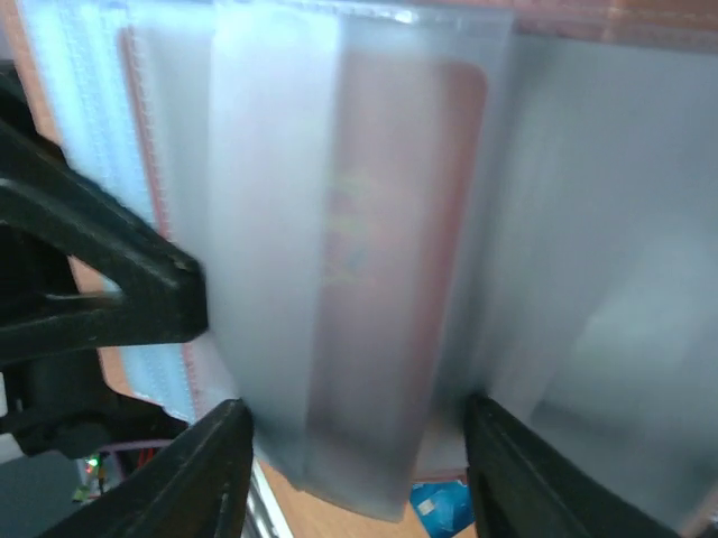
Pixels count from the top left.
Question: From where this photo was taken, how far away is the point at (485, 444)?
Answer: Somewhere near 2.8 inches.

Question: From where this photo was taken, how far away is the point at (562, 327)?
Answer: Somewhere near 3.1 inches.

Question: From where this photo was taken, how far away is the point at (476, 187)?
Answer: Somewhere near 2.4 inches.

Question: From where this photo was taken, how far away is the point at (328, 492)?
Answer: Somewhere near 3.7 inches.

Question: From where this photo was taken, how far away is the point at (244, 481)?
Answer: Somewhere near 2.7 inches.

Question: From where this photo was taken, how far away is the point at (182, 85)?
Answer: Somewhere near 2.4 inches.

